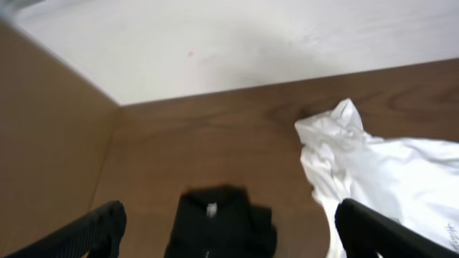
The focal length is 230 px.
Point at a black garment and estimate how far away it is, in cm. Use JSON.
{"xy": [224, 228], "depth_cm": 48.9}
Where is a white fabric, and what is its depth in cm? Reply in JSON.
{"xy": [396, 174], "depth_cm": 48.0}
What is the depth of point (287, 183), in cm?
54.0
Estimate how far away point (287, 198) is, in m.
0.524
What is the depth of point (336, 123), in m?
0.562
